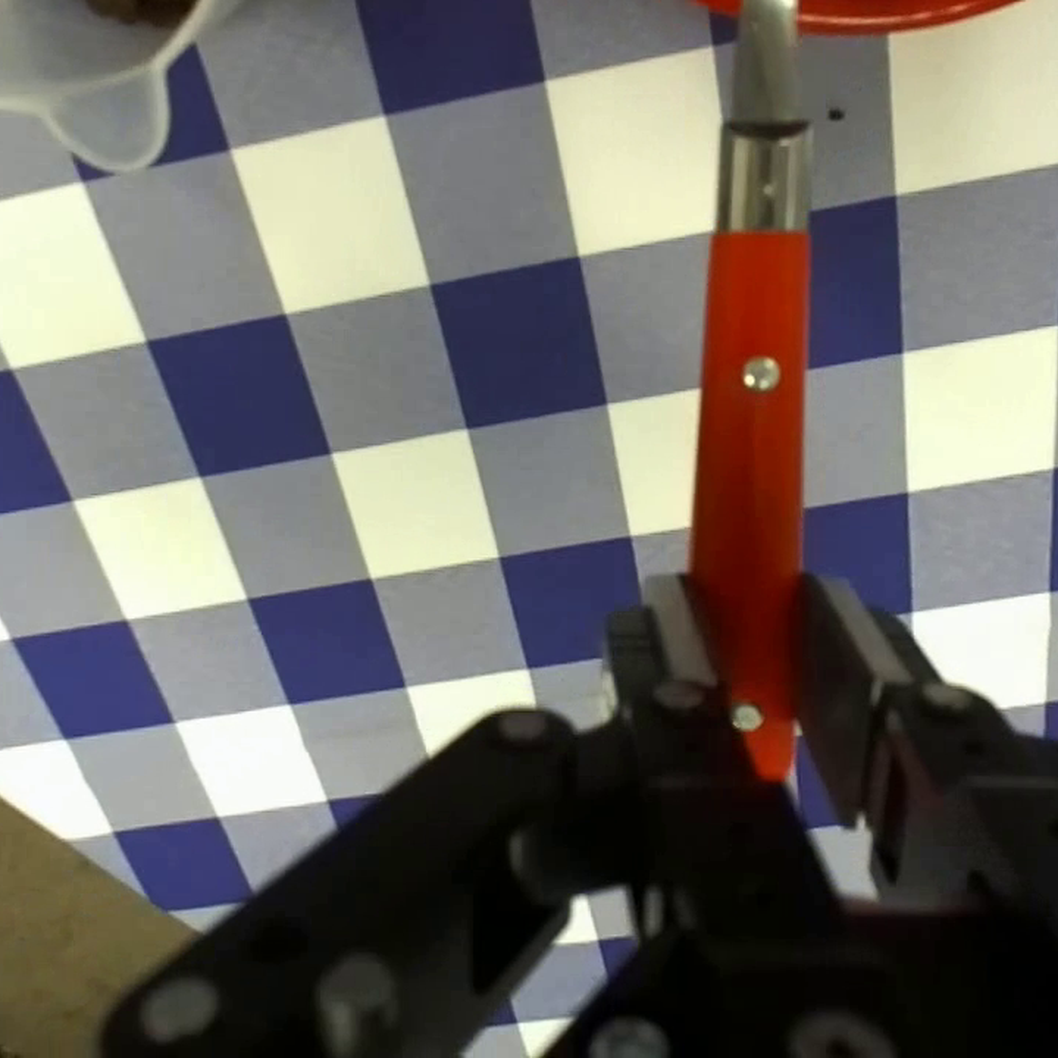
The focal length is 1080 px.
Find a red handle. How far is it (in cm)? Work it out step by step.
Location: (750, 465)
Edge pixels: (741, 702), (755, 233)
Span in the image = sqrt((755 - 741)**2 + (702 - 233)**2) = 469 px
Physical span ~ 6.8 cm
Depth = focal length * physical span / span in the image = 1080 * 6.8 / 469 = 15.7 cm
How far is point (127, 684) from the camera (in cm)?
35.7
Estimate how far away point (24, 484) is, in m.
0.322
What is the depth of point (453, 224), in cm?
27.9
